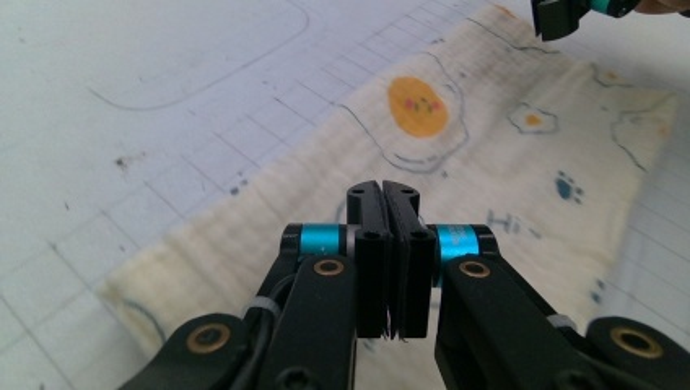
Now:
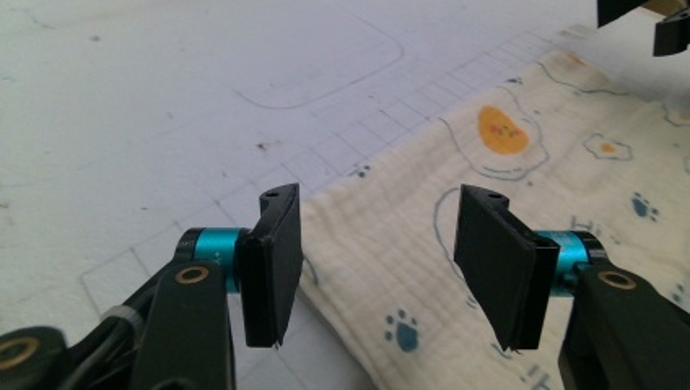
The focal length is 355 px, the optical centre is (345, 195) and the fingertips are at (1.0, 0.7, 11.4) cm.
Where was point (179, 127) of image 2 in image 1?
[10, 147]
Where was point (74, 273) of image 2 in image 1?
out of view
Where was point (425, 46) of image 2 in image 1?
[335, 12]
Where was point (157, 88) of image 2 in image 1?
out of view
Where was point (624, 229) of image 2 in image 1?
[544, 219]
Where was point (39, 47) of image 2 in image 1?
out of view
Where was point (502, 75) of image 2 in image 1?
[422, 40]
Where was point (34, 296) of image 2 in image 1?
out of view
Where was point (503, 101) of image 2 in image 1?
[423, 66]
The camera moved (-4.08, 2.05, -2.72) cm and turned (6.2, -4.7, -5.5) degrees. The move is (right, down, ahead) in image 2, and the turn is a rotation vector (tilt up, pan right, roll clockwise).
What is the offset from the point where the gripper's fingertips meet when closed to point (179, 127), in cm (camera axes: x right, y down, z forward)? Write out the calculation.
In image 1: (10, 147)
Lens distortion: small
With the camera's turn undone = (10, 147) rotated by (-6.2, 4.7, 5.5) degrees = (69, 160)
Parallax in x = 69 - 179 = -110 px
Pixels from centre = 69 - 345 = -276 px
Depth = (focal length * move right - pixels from centre * move ahead) / parallax = (355 * (-4.08) - (-276) * (-2.72)) / (-110) = (-1448.4 - 750.72) / (-110) = -2199.12 / (-110) = 20.0 cm
Right of the camera = (x - centre x) * depth / focal length = (179 - 345) * 20.0 / 355 = -9.4 cm
Down from the camera = (y - centre y) * depth / focal length = (127 - 195) * 20.0 / 355 = -3.8 cm
From the fingertips = (right, down, depth) - fingertips = (-9.4, -3.8, 20.0) - (1.0, 0.7, 11.4) = (-10.4, -4.5, 8.6) cm
If I closed now, would that point be between the fingertips? no
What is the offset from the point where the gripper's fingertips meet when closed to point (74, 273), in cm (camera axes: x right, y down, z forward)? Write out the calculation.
In image 1: out of view, so can't triangulate
Estimated depth: about 13.6 cm
Right of the camera: about -10.5 cm
Down from the camera: about 3.1 cm
From the fingertips = (right, down, depth) - fingertips = (-10.5, 3.1, 13.6) - (1.0, 0.7, 11.4) = (-11.5, 2.4, 2.2) cm
If I closed now, would that point be between the fingertips? no
